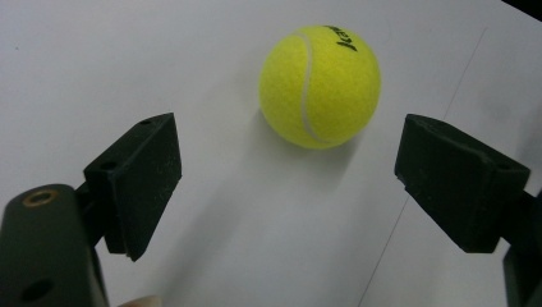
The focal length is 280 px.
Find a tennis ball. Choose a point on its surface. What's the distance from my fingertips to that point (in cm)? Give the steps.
Where the fingertips would meet: at (283, 141), depth ≈ 10.8 cm
Tennis ball: at (321, 73), depth ≈ 12.6 cm
Forward = object depth - fingertip depth = 12.6 - 10.8 = 1.8 cm
Right of the fingertips ≈ 1.8 cm
Down from the fingertips ≈ -3.2 cm
Straight-line distance = √(forward² + right² + down²) = √(1.8² + 1.8² + (-3.2)²) = 4.1 cm
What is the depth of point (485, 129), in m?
0.214
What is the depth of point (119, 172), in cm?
6.8
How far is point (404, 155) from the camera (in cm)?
9.9
